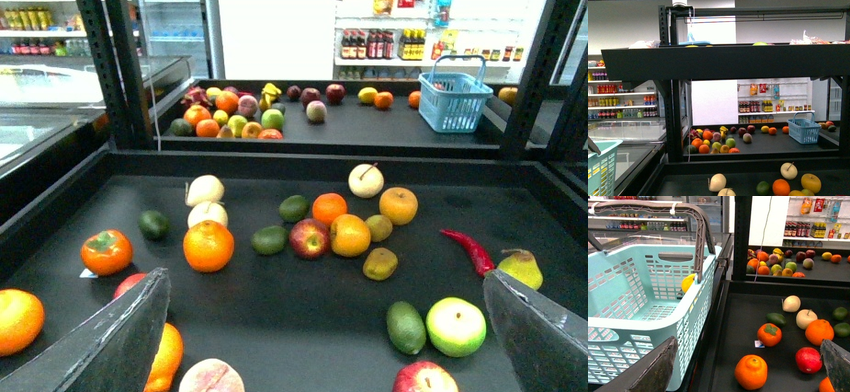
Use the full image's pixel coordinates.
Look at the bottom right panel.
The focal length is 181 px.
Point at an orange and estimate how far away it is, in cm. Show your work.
Position in the image: (751, 372)
Opposite edges: (734, 372), (767, 372)
Size in the image = 767 − 734 = 33 px
Actual size ≈ 9.1 cm
Depth = focal length × actual size ÷ size in the image = 181 × 9.1 ÷ 33 = 49.9 cm
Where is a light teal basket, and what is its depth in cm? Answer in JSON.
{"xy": [638, 313], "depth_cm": 53.5}
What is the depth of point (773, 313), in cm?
76.2
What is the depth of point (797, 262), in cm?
154.8
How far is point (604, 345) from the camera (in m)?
0.249
